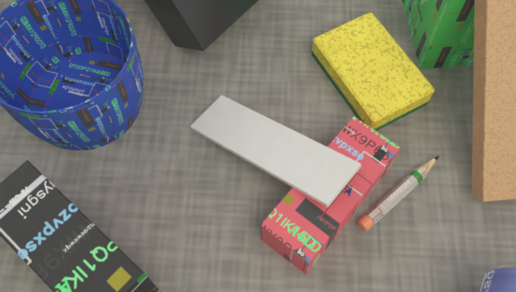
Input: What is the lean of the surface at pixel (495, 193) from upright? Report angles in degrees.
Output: 51 degrees
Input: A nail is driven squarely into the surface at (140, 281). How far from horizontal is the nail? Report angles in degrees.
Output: 0 degrees
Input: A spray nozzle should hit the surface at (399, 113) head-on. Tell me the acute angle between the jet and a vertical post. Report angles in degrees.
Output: 90 degrees
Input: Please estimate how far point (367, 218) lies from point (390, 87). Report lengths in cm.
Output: 11.4cm
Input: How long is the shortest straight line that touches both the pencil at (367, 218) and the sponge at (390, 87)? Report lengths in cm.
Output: 4.5cm
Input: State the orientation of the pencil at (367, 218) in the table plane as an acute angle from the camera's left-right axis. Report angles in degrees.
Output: 41 degrees
